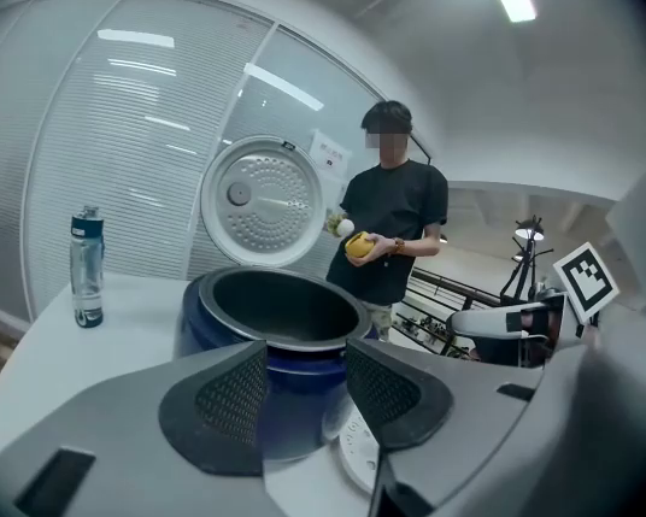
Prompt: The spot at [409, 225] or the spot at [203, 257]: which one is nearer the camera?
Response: The spot at [409, 225].

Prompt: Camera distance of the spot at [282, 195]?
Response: 36.0 centimetres.

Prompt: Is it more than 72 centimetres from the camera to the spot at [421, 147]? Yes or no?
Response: Yes.

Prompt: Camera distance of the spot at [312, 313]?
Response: 33.4 centimetres.

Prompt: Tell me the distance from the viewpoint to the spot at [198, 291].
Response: 18.9 centimetres.

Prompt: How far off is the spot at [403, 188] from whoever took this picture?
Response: 70.7 centimetres.

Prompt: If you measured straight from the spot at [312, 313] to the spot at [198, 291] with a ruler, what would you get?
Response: 20.5 centimetres.

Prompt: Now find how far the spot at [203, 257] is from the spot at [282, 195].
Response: 77.1 centimetres.

